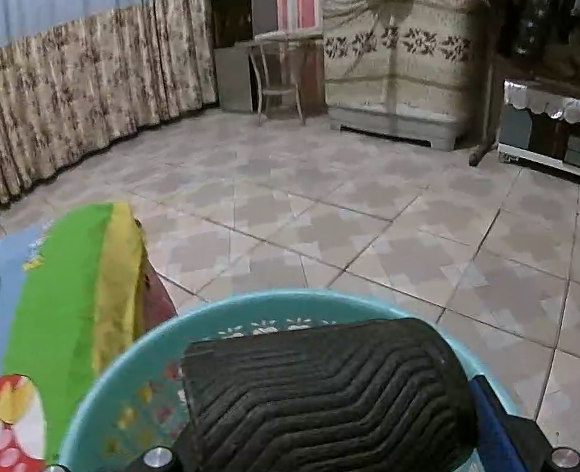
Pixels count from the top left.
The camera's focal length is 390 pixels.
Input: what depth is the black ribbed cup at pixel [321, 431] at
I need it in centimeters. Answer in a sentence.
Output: I'd say 8.1 cm.
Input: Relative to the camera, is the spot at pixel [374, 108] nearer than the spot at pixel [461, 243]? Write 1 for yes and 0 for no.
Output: 0
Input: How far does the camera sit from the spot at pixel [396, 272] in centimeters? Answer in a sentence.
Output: The spot at pixel [396, 272] sits about 102.2 cm away.
